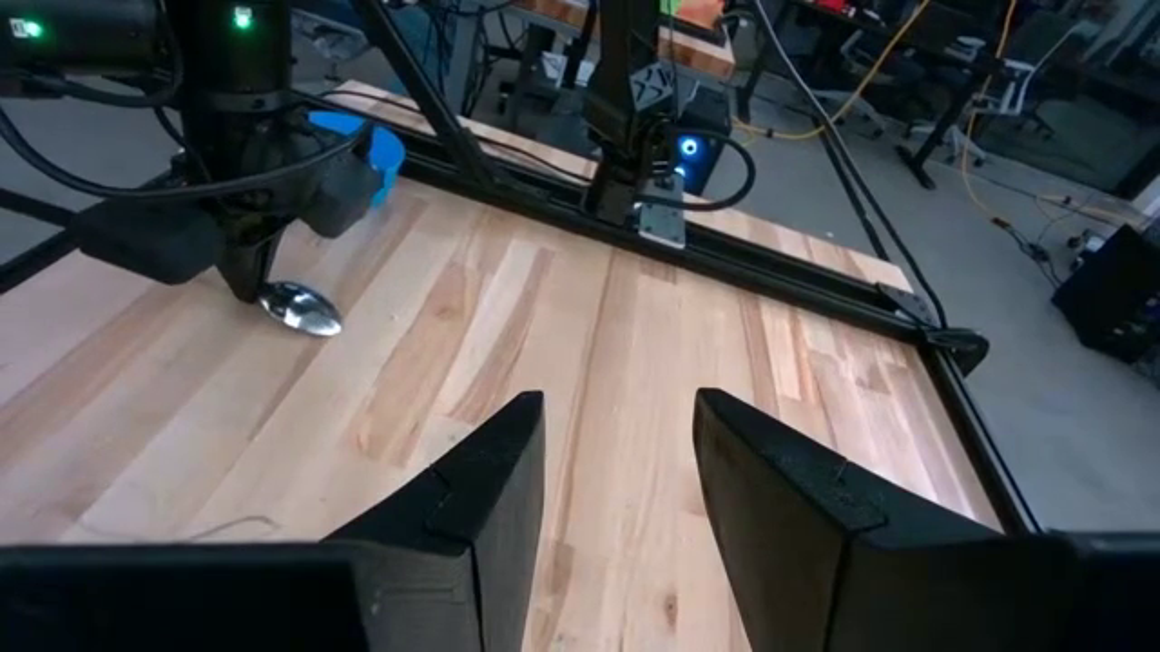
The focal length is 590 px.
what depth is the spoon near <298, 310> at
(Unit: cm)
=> 41.6 cm
